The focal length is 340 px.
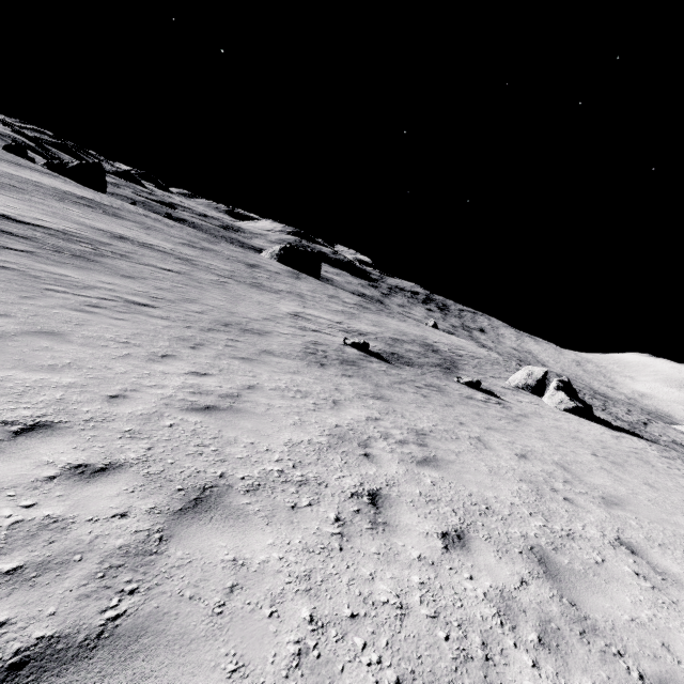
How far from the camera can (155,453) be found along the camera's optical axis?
4094 mm

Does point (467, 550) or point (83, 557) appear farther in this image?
point (467, 550)

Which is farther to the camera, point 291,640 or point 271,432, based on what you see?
point 271,432

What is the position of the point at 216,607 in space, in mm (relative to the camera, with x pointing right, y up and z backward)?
(-895, -1893, -2438)

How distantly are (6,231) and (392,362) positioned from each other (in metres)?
18.8

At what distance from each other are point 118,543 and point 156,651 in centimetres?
100

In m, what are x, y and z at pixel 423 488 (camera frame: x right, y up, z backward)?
(1.26, -2.27, -5.28)

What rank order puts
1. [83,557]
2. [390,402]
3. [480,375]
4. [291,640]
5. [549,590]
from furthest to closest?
[480,375]
[390,402]
[549,590]
[83,557]
[291,640]

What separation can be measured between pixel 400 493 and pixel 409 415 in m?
4.98

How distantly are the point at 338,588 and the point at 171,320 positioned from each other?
10433 millimetres

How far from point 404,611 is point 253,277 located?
3416 cm

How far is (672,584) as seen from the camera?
14.7 ft

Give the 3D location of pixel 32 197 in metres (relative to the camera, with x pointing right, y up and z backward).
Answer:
(-26.93, 12.60, -29.77)

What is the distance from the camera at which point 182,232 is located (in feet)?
170

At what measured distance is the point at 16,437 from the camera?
3.64 meters

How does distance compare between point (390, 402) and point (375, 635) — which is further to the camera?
point (390, 402)

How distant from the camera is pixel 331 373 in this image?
11.8 metres

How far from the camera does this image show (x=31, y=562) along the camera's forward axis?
7.85 ft

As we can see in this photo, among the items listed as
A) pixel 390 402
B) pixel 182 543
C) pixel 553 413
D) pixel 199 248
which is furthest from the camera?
pixel 199 248

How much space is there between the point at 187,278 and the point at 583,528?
2115 cm

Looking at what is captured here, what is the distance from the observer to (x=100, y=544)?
269 cm

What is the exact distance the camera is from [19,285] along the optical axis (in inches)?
362

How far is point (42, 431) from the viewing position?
387 cm
